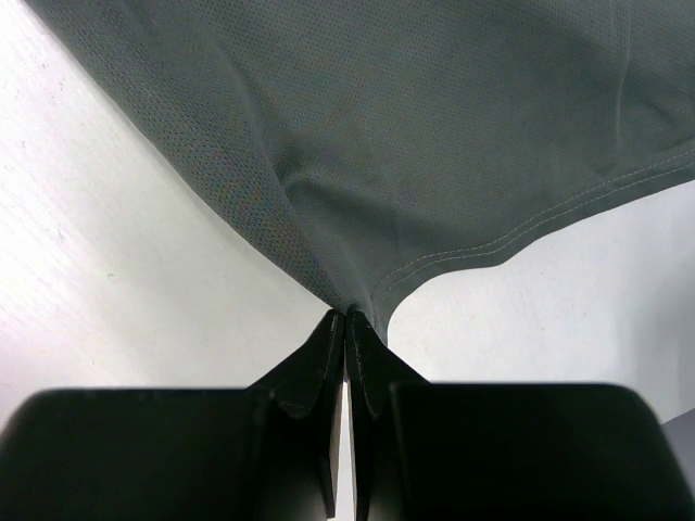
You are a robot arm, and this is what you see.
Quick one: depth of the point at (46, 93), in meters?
0.138m
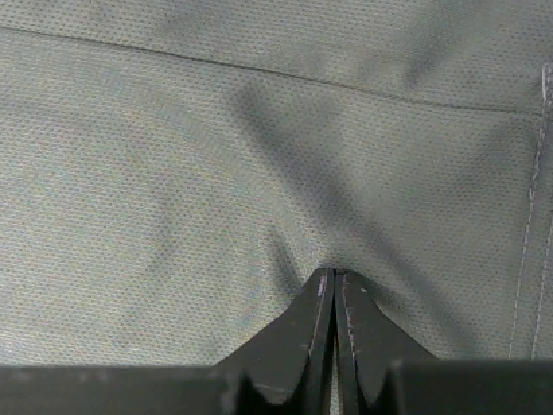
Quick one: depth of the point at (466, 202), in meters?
0.133m
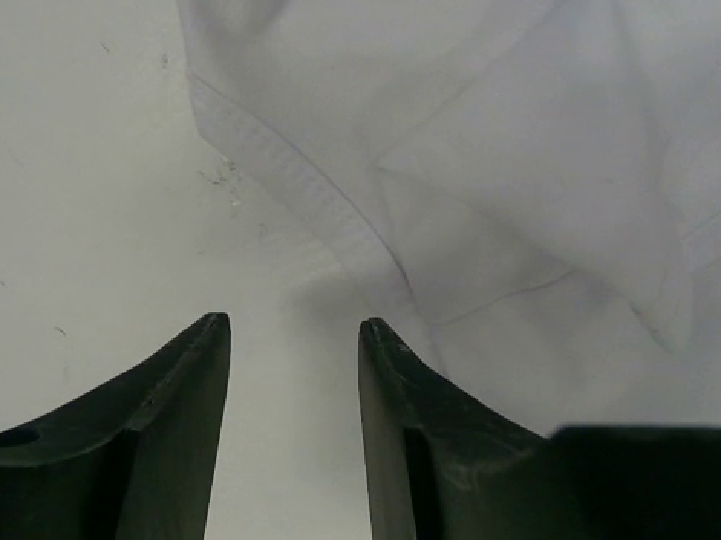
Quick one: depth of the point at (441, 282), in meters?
0.166m
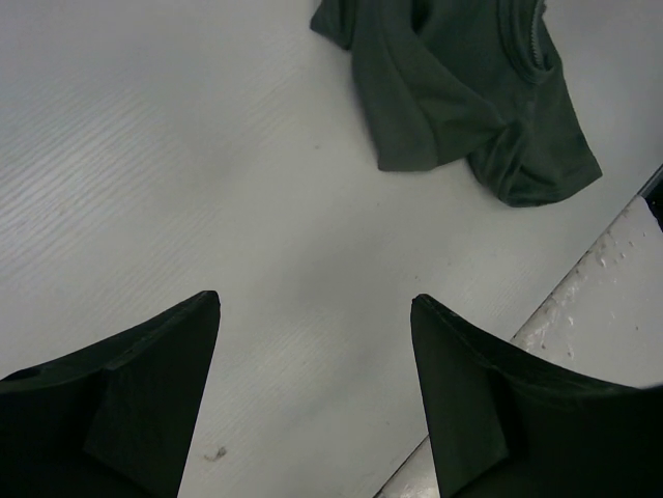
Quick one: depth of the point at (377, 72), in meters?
0.297m
